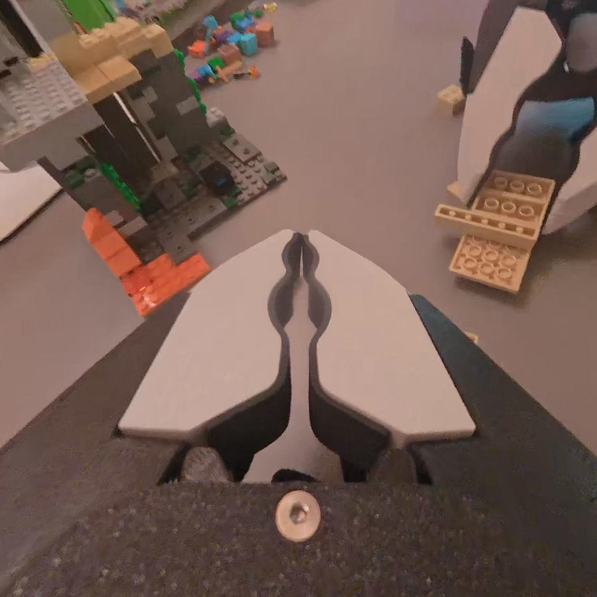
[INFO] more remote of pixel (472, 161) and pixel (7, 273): Pixel (7, 273).
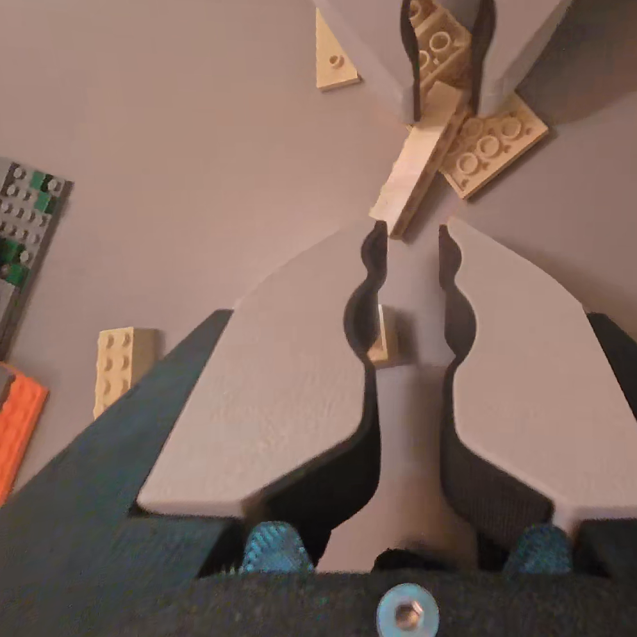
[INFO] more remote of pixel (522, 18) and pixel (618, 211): Pixel (618, 211).
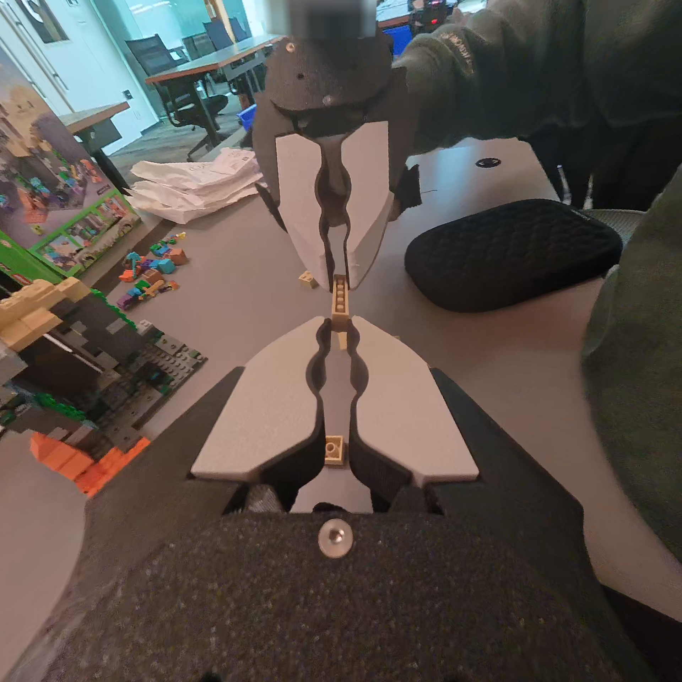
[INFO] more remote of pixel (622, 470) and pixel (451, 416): Pixel (622, 470).
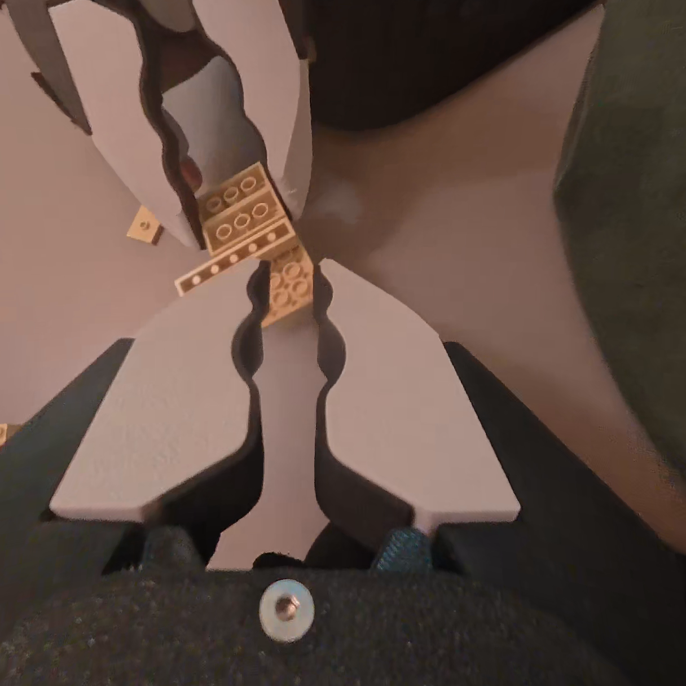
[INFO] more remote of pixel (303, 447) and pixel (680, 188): Pixel (303, 447).
